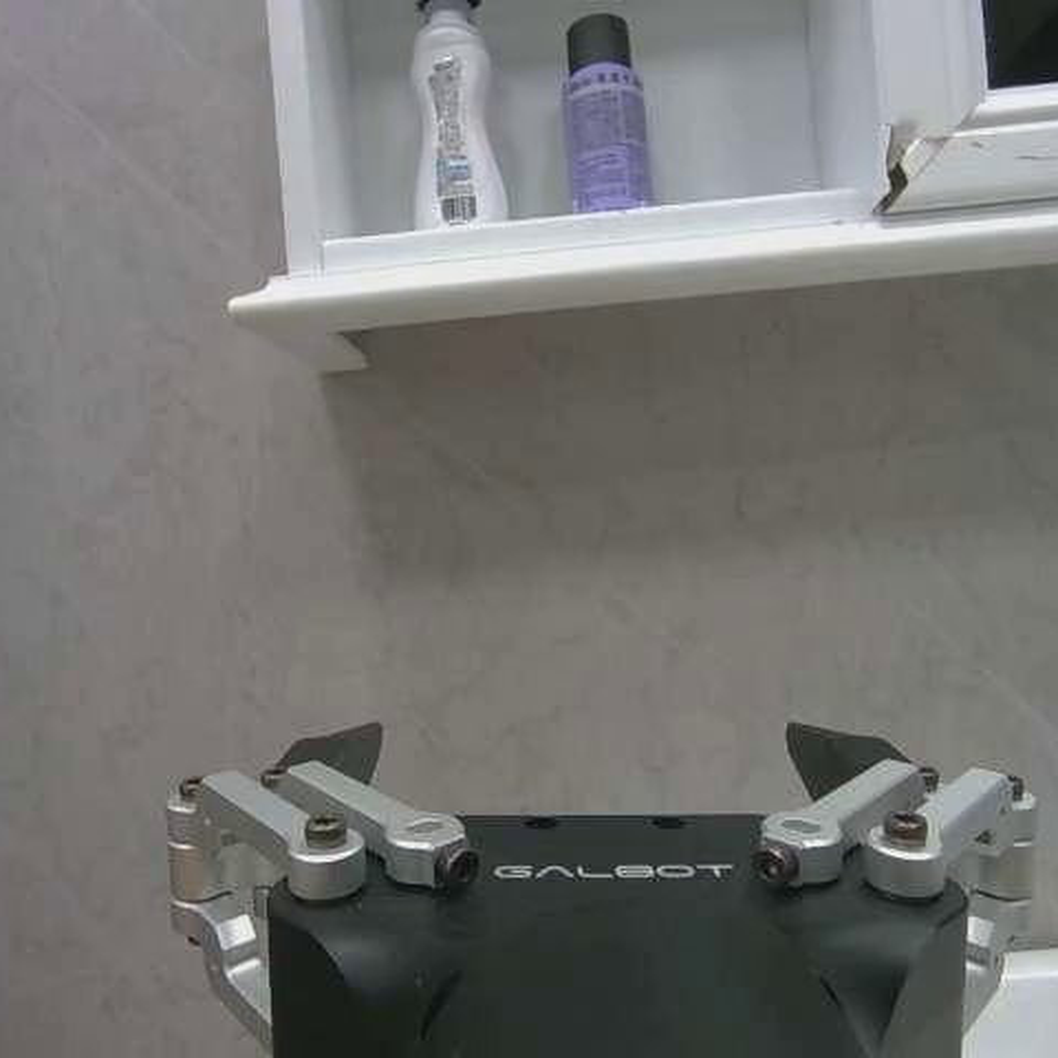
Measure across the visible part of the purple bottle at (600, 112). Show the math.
True span ≈ 4.2 cm
Edges: (565, 116), (644, 108)
Span in pixels = √((644 − 565)² + (116 − 108)²) = 79 px
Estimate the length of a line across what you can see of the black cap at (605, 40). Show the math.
True span ≈ 3.3 cm
Edges: (567, 44), (628, 38)
Span in pixels = √((628 − 567)² + (44 − 38)²) = 61 px
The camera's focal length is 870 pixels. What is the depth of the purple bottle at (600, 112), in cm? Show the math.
Distance = focal length × true span ÷ span in pixels = 870 × 4.2 ÷ 79 = 46.3 cm
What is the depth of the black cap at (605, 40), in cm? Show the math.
Distance = focal length × true span ÷ span in pixels = 870 × 3.3 ÷ 61 = 47.1 cm
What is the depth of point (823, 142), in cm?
48.1
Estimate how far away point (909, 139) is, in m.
0.382
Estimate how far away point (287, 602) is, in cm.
52.1
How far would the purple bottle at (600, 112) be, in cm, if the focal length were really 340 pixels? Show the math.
Distance = focal length × true span ÷ span in pixels = 340 × 4.2 ÷ 79 = 18.1 cm
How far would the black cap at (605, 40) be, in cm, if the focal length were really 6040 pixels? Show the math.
Distance = focal length × true span ÷ span in pixels = 6040 × 3.3 ÷ 61 = 326.8 cm
